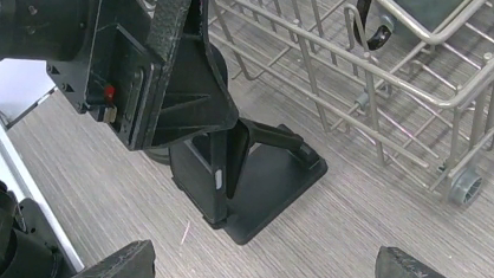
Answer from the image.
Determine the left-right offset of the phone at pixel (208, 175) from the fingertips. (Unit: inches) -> left by 1.8 inches
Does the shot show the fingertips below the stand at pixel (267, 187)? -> yes
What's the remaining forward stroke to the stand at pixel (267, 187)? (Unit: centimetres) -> 21.1 centimetres
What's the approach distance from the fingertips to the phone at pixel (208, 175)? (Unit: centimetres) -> 16.1 centimetres
